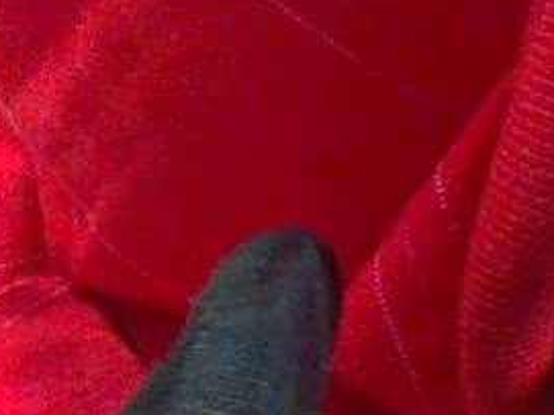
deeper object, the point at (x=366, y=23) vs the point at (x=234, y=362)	the point at (x=366, y=23)
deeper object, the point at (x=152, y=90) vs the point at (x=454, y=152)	the point at (x=152, y=90)
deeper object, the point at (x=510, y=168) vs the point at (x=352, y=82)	the point at (x=352, y=82)
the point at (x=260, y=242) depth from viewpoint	9 cm
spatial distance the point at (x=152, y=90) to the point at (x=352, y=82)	4 cm
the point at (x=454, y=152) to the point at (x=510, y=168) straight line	2 cm
